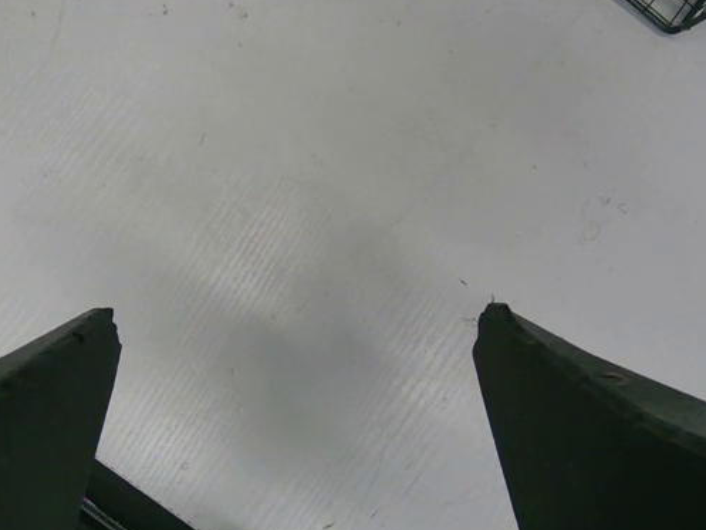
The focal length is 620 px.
**Camera distance of the point at (337,68)? No need to be exact.**
0.32 metres

**Please give distance of the point at (172,36) from the point at (527,205). No need to be exact.**
0.21 metres

**Depth to the point at (527,205), please. No need to be exact.**
0.33 metres

**How far off is the point at (33,245) from the point at (379,469)? No need to be exact.**
0.21 metres

